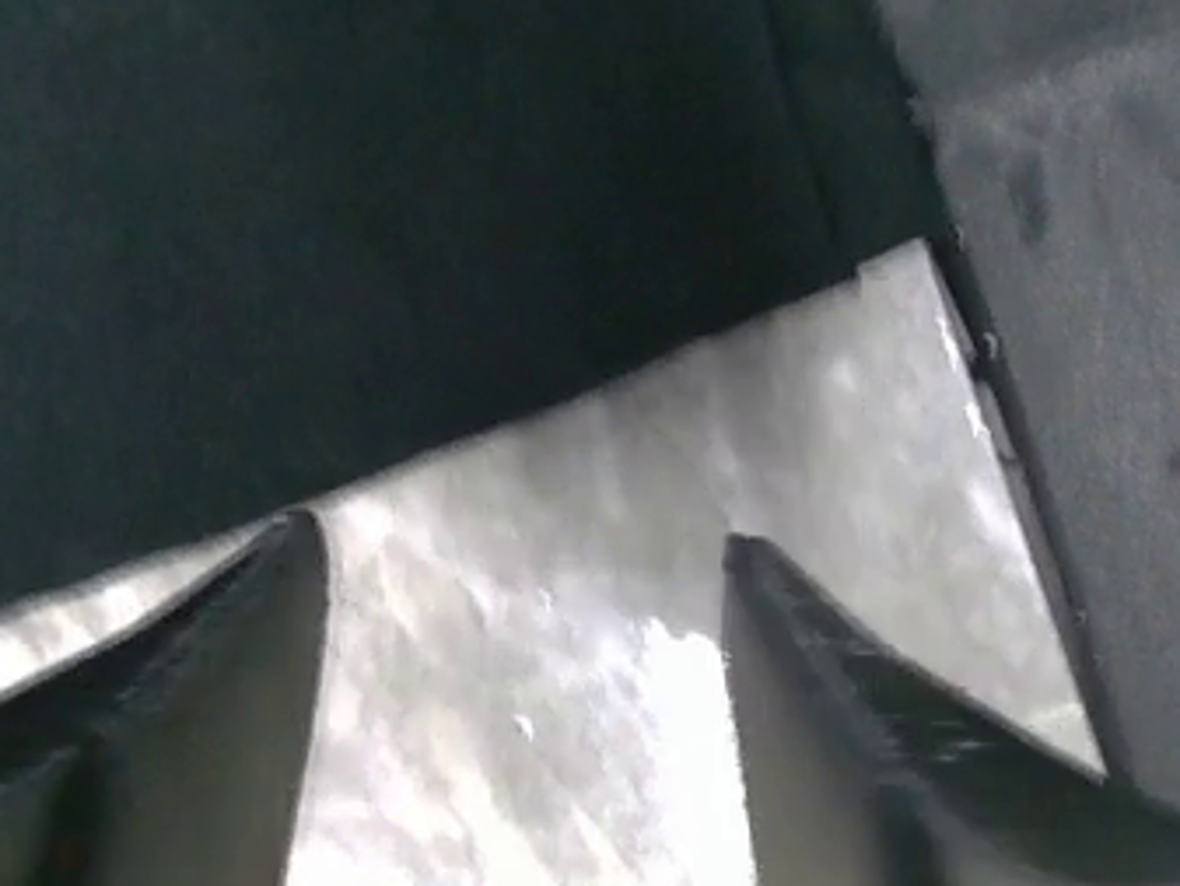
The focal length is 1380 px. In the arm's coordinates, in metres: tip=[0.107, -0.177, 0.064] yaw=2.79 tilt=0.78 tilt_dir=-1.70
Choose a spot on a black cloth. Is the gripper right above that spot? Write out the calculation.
Black cloth: at (117, 50)
Spot straight below the gripper: (623, 475)
Offset right in the picture ~ -0.080 m
Offset up in the picture ~ 0.063 m
Picture right, in the arm's axes = (cos(yaw), sin(yaw)) = (cos(2.79), sin(2.79)) = (-0.939, 0.344)
Picture up, in the arm's axes = (-sin(yaw), cos(yaw)) = (-0.344, -0.939)
Move = offset right * picture right + offset up * picture up = -0.080 * (-0.939, 0.344) + 0.063 * (-0.344, -0.939) = (0.053, -0.087) m
Target = tip + move = (0.107, -0.177) + (0.053, -0.087) = (0.160, -0.264) m
Distance to move = sqrt(0.053**2 + (-0.087)**2) = 0.102 m
Lined up (within 0.02 m)? 0.102 >= 0.02, so no
